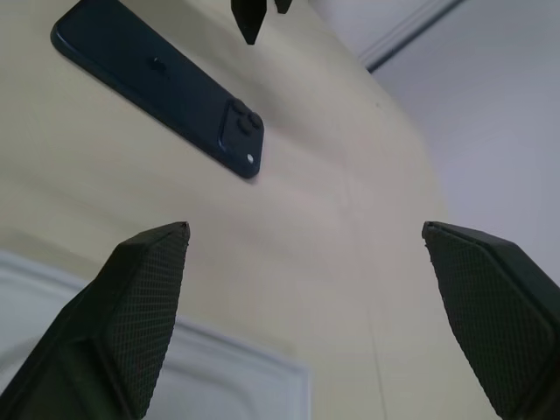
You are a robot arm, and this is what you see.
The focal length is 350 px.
- How far does the camera sit from the spot at 149,77?
a) 48.7 centimeters
b) 24.2 centimeters
- b) 24.2 centimeters
- The spot at 157,239 and the spot at 52,22: which is further from the camera?
a) the spot at 157,239
b) the spot at 52,22
- b) the spot at 52,22
- how about the spot at 149,307, is it farther than 3.1 centimeters from the camera
a) No
b) Yes
- b) Yes
- Compared with the spot at 460,252, is the spot at 190,133 farther from the camera?
a) Yes
b) No
- a) Yes
- What is the distance between the camera and the spot at 337,178?
a) 74.5 centimeters
b) 21.4 centimeters
c) 39.9 centimeters
d) 139.1 centimeters
- c) 39.9 centimeters
